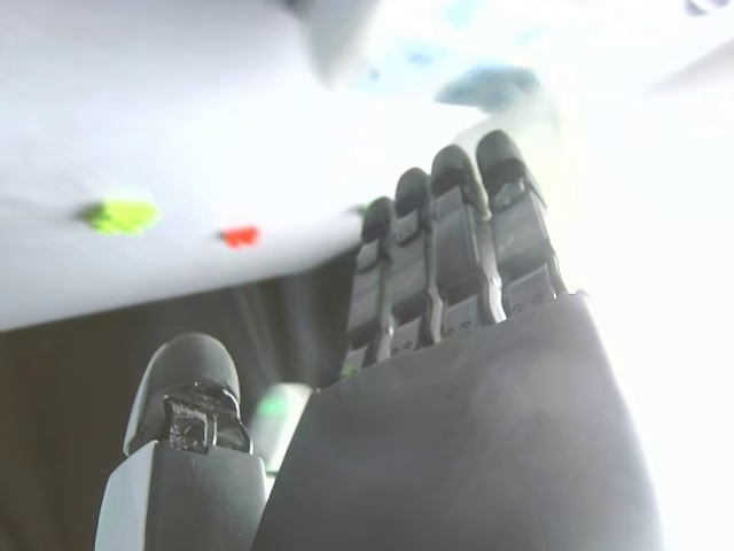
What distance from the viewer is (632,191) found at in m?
0.585

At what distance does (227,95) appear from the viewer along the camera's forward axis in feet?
0.662

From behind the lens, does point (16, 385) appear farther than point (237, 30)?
Yes

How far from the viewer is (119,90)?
168 millimetres

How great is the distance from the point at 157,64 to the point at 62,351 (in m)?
0.610

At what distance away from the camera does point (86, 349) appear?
0.599m

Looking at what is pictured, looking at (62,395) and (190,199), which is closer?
(190,199)

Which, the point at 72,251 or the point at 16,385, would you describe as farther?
the point at 16,385

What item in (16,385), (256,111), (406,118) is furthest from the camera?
(16,385)

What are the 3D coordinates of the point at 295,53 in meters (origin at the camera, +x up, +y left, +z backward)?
(0.121, 0.049, -0.190)

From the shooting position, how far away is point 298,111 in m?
0.244

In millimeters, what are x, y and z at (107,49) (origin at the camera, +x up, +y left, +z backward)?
(96, 113, -146)

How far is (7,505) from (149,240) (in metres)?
0.478

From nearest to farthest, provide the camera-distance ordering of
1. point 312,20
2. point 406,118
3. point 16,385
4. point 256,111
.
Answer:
point 312,20 < point 256,111 < point 406,118 < point 16,385

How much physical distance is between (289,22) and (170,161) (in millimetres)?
130

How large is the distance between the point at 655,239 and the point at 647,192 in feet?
0.241

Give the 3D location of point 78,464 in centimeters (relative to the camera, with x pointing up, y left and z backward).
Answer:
(-26.3, 48.2, -56.9)

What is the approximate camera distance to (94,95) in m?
0.166

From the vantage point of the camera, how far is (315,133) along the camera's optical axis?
0.281 metres

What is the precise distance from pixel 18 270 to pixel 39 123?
240mm

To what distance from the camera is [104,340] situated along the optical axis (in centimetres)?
61.8

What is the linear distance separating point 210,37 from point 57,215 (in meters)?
0.192

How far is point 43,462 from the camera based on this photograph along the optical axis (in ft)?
1.779
